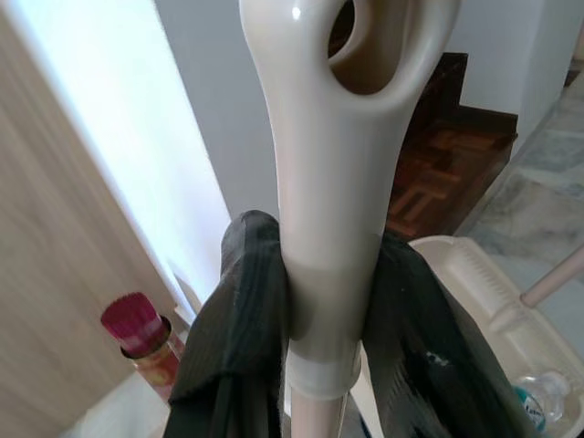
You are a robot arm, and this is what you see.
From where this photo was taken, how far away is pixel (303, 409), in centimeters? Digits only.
10.9
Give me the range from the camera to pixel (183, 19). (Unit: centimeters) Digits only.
28.0
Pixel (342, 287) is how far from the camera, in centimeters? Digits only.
7.5
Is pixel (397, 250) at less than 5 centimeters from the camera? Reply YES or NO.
NO
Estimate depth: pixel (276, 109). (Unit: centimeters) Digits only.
6.2
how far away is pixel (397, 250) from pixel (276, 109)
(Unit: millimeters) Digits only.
40
